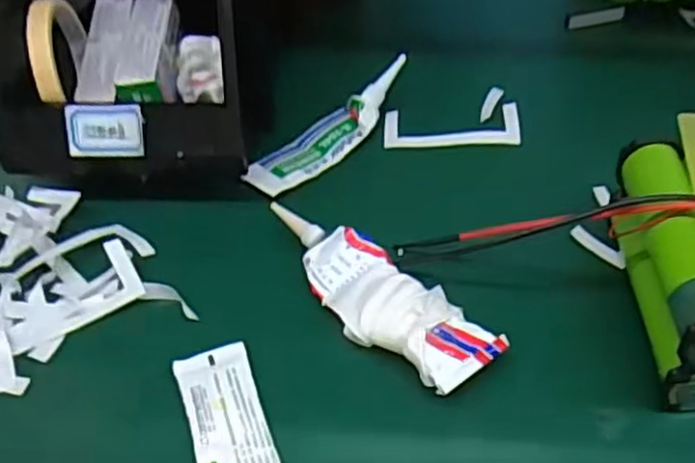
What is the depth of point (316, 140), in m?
0.487
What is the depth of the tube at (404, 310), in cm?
40.7
